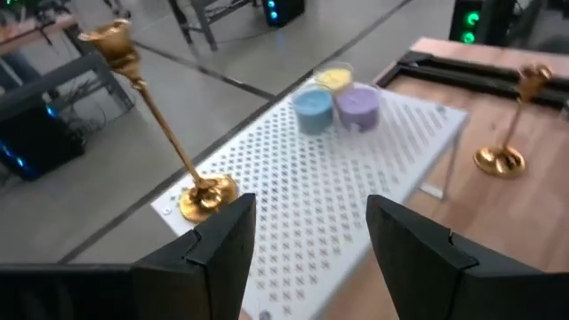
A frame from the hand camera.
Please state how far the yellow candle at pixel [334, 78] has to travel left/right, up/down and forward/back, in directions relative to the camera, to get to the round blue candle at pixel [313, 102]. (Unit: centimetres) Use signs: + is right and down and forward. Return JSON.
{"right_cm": -3.1, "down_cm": 3.7, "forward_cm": -2.2}
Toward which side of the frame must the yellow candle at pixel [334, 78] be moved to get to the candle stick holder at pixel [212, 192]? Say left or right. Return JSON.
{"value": "left"}
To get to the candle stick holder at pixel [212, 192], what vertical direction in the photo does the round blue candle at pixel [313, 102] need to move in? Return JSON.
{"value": "down"}
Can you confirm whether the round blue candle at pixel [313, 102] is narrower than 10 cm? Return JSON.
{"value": true}
